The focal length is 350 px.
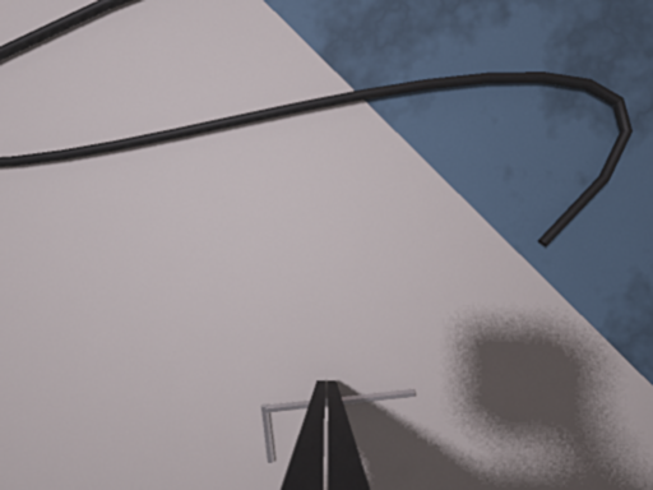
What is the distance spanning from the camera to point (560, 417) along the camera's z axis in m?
0.135

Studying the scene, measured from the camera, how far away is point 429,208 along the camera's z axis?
133mm

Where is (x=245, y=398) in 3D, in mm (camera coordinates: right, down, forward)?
(-31, 60, 136)

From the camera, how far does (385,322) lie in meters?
0.134

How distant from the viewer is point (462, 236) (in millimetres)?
133

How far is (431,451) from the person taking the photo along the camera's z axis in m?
0.135

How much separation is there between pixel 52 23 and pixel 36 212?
0.070 meters

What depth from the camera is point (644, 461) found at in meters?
0.135

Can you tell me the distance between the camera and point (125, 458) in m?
0.137

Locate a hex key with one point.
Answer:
(302, 406)

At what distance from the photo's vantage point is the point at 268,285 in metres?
0.134

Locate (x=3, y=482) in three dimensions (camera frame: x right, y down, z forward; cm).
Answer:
(-12.7, 9.4, 13.7)
